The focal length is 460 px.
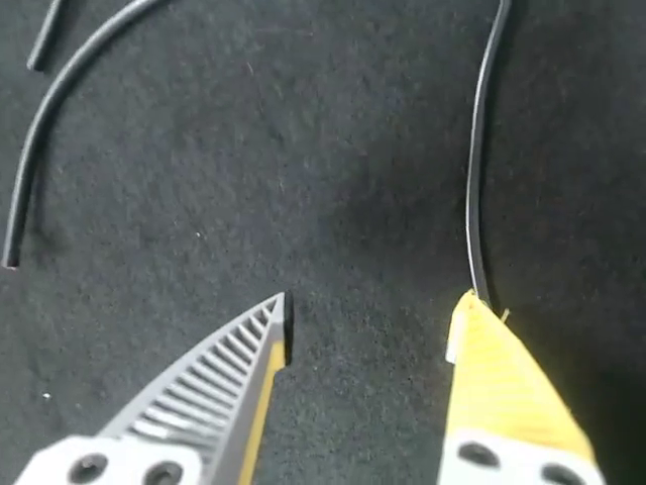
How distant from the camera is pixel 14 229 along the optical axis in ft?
0.588

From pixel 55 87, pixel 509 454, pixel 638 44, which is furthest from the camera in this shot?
pixel 55 87

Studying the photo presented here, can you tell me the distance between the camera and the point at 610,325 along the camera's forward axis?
0.461ft

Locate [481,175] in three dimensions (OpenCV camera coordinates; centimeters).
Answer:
(5.4, -1.9, 14.6)

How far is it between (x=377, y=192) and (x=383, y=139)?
17 mm

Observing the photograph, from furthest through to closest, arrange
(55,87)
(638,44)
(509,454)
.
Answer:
(55,87) > (638,44) > (509,454)

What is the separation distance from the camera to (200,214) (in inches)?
6.53

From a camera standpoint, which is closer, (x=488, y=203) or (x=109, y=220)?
(x=488, y=203)

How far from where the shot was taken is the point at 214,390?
0.091 meters

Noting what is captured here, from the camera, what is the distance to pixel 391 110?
15.0 centimetres

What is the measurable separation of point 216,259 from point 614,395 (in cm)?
13.6

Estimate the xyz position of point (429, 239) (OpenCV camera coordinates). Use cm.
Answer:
(3.8, 0.1, 15.0)

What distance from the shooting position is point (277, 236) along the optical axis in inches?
6.32

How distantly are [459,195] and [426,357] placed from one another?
0.054 m

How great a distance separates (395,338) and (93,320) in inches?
4.51

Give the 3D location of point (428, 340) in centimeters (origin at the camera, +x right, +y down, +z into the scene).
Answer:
(3.9, 3.4, 15.2)

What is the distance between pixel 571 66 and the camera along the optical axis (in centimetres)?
13.9

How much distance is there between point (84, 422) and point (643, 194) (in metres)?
0.212

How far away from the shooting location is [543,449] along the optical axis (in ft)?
0.238

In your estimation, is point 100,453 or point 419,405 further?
point 419,405

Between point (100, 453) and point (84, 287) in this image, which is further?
point (84, 287)

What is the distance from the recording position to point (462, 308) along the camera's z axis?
118 millimetres

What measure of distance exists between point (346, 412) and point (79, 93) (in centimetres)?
15.2
